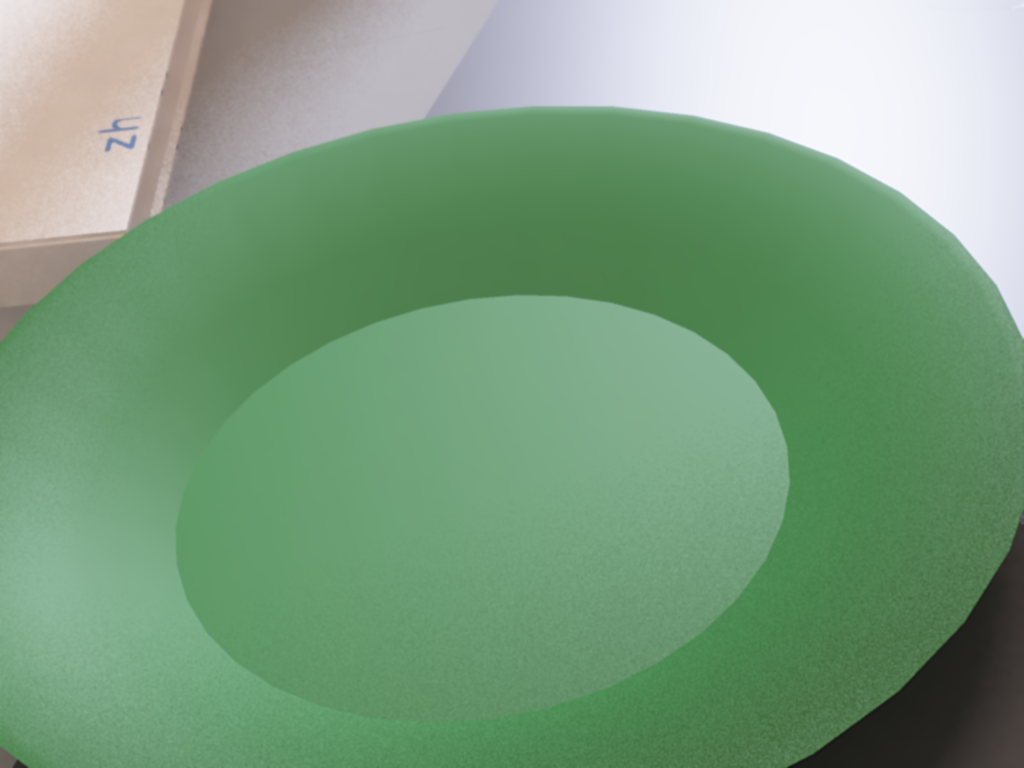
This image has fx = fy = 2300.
depth from camera for the plate at (502, 456)
Report lengths in cm. Return JSON.
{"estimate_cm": 38.3}
How much distance separates the camera from pixel (852, 23), in cm? Return JSON.
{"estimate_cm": 47.7}
How far off is pixel (998, 521) from whoever took this picture, in cm? Return JSON.
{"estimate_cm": 33.4}
I'd like the distance from the camera to pixel (790, 305). Report lengths in cm. Return JSON.
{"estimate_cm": 39.4}
From where this photo was taken, how far away is pixel (144, 266), in cm? Return JSON.
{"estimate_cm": 41.7}
Say the depth of pixel (916, 507). Report lengths in cm. Return JSON.
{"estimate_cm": 34.6}
